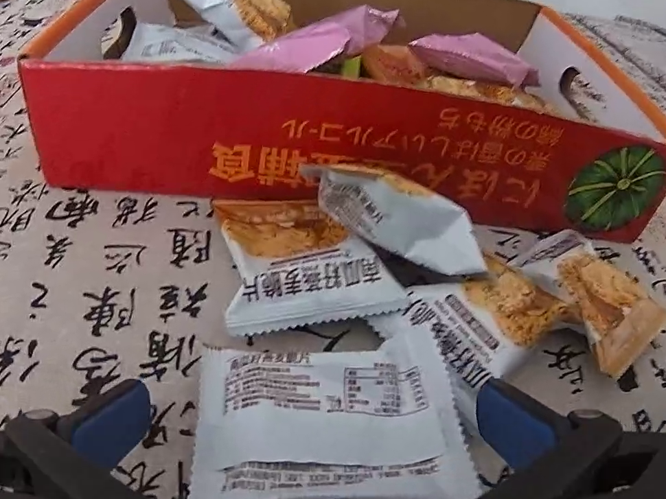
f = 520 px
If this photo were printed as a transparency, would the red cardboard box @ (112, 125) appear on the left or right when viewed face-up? left
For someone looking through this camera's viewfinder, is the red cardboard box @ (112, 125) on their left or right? left
